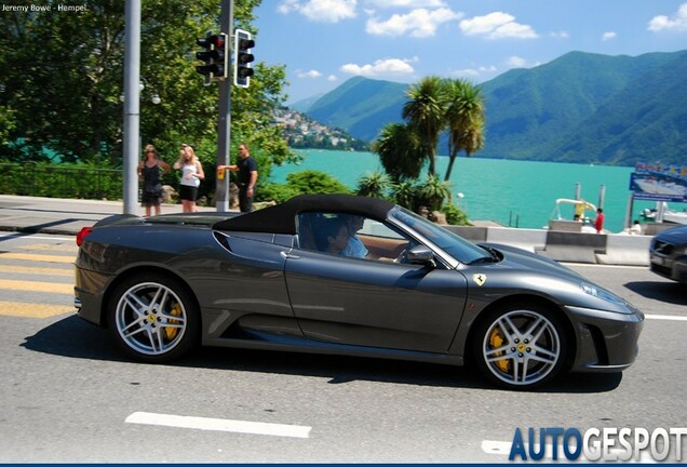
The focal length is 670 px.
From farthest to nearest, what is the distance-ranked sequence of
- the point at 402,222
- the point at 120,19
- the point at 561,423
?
the point at 120,19 → the point at 402,222 → the point at 561,423

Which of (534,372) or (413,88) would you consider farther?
(413,88)

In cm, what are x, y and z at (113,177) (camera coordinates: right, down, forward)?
(-670, -162, 1964)

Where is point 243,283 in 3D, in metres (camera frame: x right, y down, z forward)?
(-0.74, 0.37, 5.00)

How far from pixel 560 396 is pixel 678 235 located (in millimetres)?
5304

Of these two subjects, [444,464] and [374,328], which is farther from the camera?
[374,328]

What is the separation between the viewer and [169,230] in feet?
17.5

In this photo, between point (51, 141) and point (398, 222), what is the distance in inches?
979

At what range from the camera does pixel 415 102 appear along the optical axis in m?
22.2

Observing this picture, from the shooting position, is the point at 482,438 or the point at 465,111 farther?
the point at 465,111

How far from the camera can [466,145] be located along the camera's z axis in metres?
22.1

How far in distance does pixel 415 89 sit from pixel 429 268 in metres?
17.8

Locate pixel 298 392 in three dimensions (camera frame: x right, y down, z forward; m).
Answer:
(-0.31, 1.11, 4.67)

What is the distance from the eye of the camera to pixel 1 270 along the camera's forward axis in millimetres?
8633

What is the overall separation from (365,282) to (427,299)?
1.51 feet

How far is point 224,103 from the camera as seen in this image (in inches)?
557

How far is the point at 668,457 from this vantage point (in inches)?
154

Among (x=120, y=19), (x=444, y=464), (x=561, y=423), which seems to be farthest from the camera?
(x=120, y=19)

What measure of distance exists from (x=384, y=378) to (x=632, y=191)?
20287mm

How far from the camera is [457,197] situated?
75.9 feet

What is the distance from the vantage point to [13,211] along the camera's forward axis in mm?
15375

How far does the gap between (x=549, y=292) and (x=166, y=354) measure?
2.88 m

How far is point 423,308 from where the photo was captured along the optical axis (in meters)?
4.85
